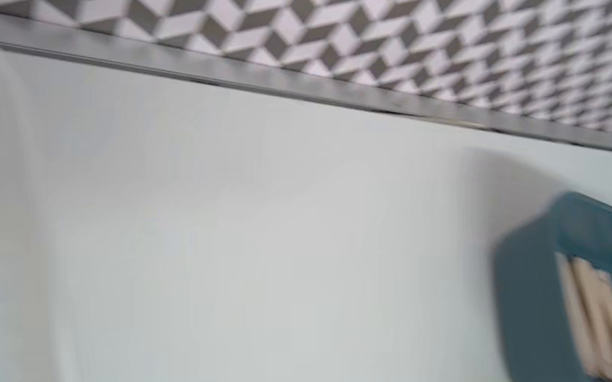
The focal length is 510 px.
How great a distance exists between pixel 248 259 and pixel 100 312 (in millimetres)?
94

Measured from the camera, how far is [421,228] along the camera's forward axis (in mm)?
413

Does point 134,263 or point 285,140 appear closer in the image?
point 134,263

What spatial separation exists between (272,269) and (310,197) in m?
0.063

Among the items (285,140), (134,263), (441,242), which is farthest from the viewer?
(441,242)

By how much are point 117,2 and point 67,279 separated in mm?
161

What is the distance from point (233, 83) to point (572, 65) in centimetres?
33.6

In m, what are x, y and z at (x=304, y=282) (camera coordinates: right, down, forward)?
(-0.002, 0.056, 0.332)

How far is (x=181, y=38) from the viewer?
344 millimetres

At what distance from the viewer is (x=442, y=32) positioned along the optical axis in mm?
413

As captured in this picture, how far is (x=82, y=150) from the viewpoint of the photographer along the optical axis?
11.07 inches

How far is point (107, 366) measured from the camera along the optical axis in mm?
247

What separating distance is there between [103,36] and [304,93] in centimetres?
15.7

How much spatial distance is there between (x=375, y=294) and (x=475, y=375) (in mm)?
95

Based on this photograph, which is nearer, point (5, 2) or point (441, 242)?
point (5, 2)

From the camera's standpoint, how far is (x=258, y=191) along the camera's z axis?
339 mm

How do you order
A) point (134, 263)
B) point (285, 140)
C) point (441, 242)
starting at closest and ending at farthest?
point (134, 263)
point (285, 140)
point (441, 242)

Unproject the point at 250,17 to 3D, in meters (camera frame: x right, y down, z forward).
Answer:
(-0.038, -0.110, 0.345)

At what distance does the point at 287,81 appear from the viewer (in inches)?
15.74

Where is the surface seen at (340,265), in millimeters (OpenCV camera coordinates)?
(22, 48, 353)

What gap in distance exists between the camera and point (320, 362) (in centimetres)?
31.7

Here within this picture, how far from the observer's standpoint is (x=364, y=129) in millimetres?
420
